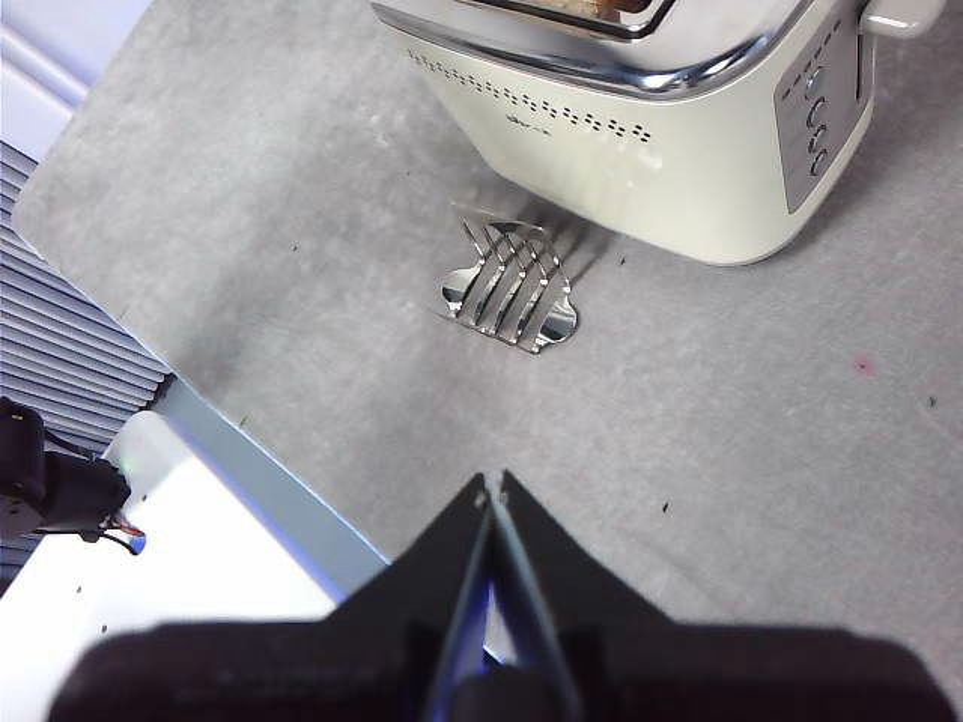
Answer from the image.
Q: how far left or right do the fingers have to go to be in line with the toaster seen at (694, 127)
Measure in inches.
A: Right 3.3 in
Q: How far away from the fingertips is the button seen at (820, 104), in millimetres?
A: 284 mm
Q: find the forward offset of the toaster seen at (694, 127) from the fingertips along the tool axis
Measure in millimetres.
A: 202 mm
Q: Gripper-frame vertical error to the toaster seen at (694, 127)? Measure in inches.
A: Up 2.3 in
